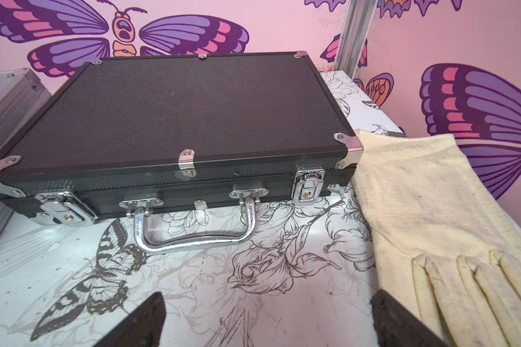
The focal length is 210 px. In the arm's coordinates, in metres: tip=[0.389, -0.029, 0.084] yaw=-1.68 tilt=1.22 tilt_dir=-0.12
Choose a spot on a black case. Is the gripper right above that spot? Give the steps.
Black case: at (247, 108)
Spot straight below the gripper: (268, 336)
Gap right in the picture: about -0.023 m
Gap up in the picture: about 0.171 m
Picture right, in the arm's axes = (cos(yaw), sin(yaw)) = (cos(-1.68), sin(-1.68)) = (-0.109, -0.994)
Picture up, in the arm's axes = (-sin(yaw), cos(yaw)) = (0.994, -0.109)
Move = gap right * picture right + gap up * picture up = -0.023 * (-0.109, -0.994) + 0.171 * (0.994, -0.109) = (0.172, 0.004) m
New position = tip + move = (0.389, -0.029) + (0.172, 0.004) = (0.561, -0.025) m
Length of the move = sqrt(0.172^2 + 0.004^2) = 0.172 m
Lined up (within 0.02 m)? 0.172 >= 0.02, so no
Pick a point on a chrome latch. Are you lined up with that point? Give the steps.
Chrome latch: at (308, 185)
Spot straight below the gripper: (268, 336)
Gap right in the picture: about 0.035 m
Gap up in the picture: about 0.101 m
Picture right, in the arm's axes = (cos(yaw), sin(yaw)) = (cos(-1.68), sin(-1.68)) = (-0.109, -0.994)
Picture up, in the arm's axes = (-sin(yaw), cos(yaw)) = (0.994, -0.109)
Move = gap right * picture right + gap up * picture up = 0.035 * (-0.109, -0.994) + 0.101 * (0.994, -0.109) = (0.097, -0.046) m
New position = tip + move = (0.389, -0.029) + (0.097, -0.046) = (0.486, -0.075) m
Length of the move = sqrt(0.097^2 + (-0.046)^2) = 0.107 m
Lined up (within 0.02 m)? 0.107 >= 0.02, so no
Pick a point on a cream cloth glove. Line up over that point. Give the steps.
Cream cloth glove: at (456, 267)
Spot straight below the gripper: (268, 336)
Gap right in the picture: about 0.143 m
Gap up in the picture: about 0.039 m
Picture right, in the arm's axes = (cos(yaw), sin(yaw)) = (cos(-1.68), sin(-1.68)) = (-0.109, -0.994)
Picture up, in the arm's axes = (-sin(yaw), cos(yaw)) = (0.994, -0.109)
Move = gap right * picture right + gap up * picture up = 0.143 * (-0.109, -0.994) + 0.039 * (0.994, -0.109) = (0.023, -0.146) m
New position = tip + move = (0.389, -0.029) + (0.023, -0.146) = (0.412, -0.175) m
Length of the move = sqrt(0.023^2 + (-0.146)^2) = 0.148 m
Lined up already (within 0.02 m)? 0.148 >= 0.02, so no
